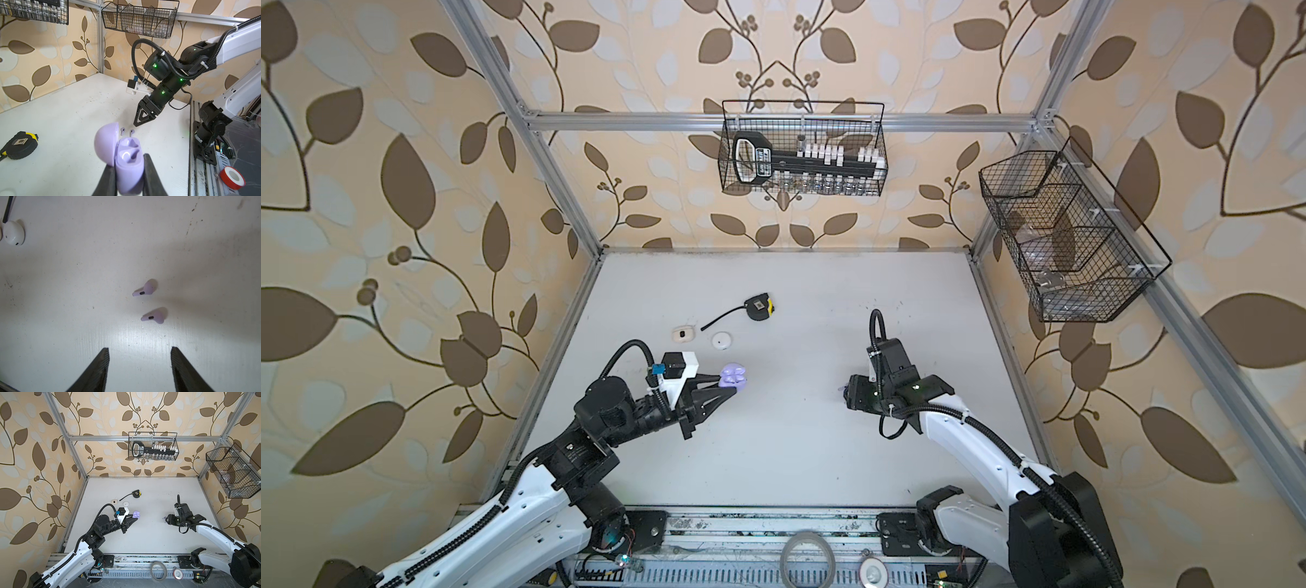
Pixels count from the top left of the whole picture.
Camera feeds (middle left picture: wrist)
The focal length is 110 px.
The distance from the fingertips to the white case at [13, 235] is 35.5 cm.
